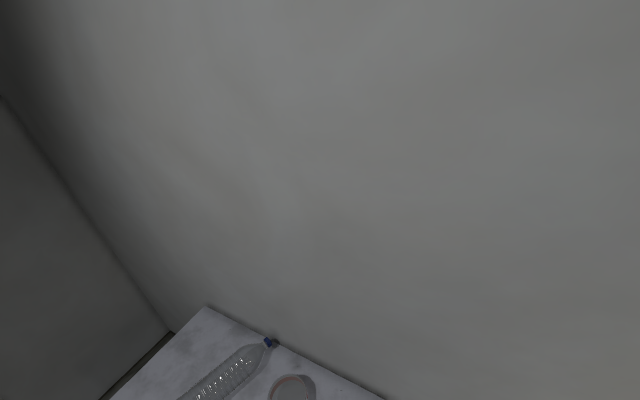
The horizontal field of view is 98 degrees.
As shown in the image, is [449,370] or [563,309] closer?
[563,309]

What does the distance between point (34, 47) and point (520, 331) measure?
123.5 centimetres

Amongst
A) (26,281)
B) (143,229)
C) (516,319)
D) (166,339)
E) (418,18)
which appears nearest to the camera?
(418,18)

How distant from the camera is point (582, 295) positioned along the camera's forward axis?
340 millimetres

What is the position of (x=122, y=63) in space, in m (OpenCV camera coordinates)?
(-0.401, -0.277, 0.570)

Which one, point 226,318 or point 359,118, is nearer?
point 359,118

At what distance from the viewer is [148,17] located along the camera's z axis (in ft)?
1.53

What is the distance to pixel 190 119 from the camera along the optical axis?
55.2cm

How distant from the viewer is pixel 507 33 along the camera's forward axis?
0.25 metres

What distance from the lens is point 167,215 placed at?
86.1 cm

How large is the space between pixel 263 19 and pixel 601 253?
0.48 m

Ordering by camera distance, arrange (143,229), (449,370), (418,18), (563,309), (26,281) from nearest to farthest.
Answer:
(418,18) < (563,309) < (449,370) < (143,229) < (26,281)

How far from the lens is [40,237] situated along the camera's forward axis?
122.8 cm

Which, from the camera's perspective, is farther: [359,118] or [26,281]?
[26,281]

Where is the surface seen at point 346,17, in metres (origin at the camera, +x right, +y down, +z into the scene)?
(0.029, -0.203, 0.312)

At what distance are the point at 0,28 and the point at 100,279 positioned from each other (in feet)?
3.74

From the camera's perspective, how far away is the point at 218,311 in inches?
43.38

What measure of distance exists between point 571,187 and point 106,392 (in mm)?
2182

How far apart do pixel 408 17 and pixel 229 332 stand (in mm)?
1063

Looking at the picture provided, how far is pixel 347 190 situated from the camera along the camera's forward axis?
442mm

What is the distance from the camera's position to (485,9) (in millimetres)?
250

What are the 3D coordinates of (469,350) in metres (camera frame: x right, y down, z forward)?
(0.262, 0.263, 0.491)

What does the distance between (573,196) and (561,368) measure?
0.961 feet
